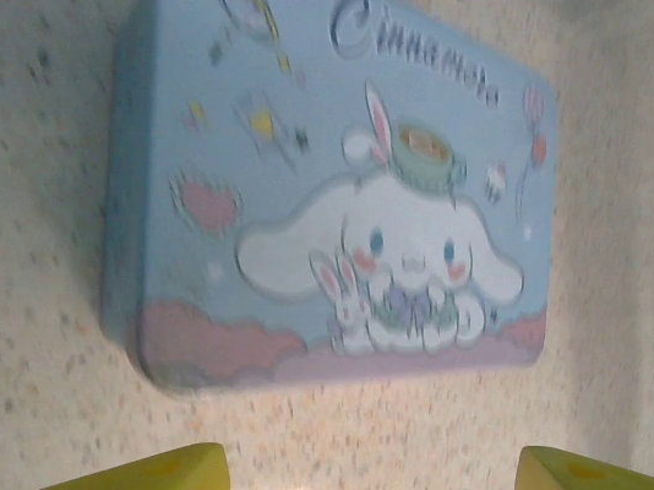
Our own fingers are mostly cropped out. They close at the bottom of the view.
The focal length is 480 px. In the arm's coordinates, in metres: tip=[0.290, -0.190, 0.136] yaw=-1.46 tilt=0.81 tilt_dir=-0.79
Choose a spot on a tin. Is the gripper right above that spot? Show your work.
Tin: pixel (328, 197)
Going straight down, the gripper lands at: (175, 376)
Error right in the picture ≈ 0.023 m
Error up in the picture ≈ 0.064 m
Picture right, in the arm's axes = (cos(yaw), sin(yaw)) = (cos(-1.46), sin(-1.46)) = (0.111, -0.994)
Picture up, in the arm's axes = (-sin(yaw), cos(yaw)) = (0.994, 0.111)
Move = error right × picture right + error up × picture up = 0.023 × (0.111, -0.994) + 0.064 × (0.994, 0.111) = (0.066, -0.016) m
Goal = tip + move = (0.290, -0.190) + (0.066, -0.016) = (0.356, -0.206) m
Length of the move = √(0.066² + (-0.016)²) = 0.068 m
Lined up (within 0.02 m)? 0.068 ≥ 0.02, so no
